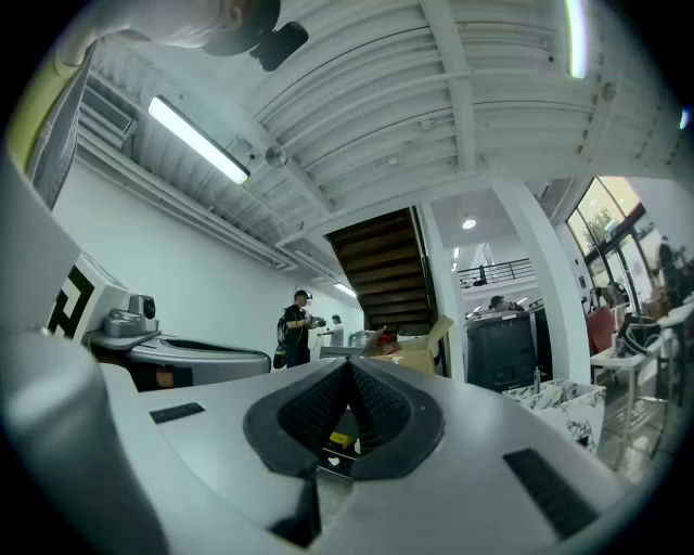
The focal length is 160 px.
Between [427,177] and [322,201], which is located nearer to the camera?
[427,177]

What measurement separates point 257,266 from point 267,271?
22.2 centimetres

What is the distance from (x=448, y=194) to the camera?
5.005 feet

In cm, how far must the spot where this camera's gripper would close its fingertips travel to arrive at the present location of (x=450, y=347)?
138.6

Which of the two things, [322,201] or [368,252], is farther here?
[368,252]

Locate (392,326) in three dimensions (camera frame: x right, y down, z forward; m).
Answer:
(0.887, 1.025, 3.164)

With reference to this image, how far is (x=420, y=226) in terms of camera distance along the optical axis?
2.378 m

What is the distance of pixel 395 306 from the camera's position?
3.020m

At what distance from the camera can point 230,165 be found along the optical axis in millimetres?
1144

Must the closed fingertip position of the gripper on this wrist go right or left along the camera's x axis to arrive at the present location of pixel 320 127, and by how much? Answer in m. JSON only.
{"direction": "left", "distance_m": 0.242}

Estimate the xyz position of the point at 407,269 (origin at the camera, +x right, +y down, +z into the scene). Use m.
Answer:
(0.916, -0.103, 2.451)

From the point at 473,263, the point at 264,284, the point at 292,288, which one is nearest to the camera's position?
the point at 264,284

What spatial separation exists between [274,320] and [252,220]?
1.845m

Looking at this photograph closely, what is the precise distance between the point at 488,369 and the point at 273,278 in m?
3.413

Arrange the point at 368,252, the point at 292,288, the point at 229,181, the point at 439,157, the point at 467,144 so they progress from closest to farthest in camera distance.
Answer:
the point at 467,144 < the point at 439,157 < the point at 229,181 < the point at 368,252 < the point at 292,288

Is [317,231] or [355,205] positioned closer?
[355,205]

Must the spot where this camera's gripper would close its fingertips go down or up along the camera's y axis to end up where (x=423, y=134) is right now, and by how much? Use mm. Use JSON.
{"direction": "up", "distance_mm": 1390}

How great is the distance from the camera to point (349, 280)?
9.267ft

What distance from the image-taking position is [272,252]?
260.5 cm

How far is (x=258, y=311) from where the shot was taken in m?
2.697

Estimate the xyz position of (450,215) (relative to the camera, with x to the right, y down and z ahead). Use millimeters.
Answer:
(3352, -1992, 4675)

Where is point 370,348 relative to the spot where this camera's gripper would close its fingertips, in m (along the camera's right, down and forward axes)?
(0.209, 0.603, 1.297)

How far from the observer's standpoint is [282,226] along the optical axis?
2.480 m

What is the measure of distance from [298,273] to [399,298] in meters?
2.234

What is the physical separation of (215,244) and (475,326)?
3.543 m

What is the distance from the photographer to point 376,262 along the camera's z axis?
250.4cm

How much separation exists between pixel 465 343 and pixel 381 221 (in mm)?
1738
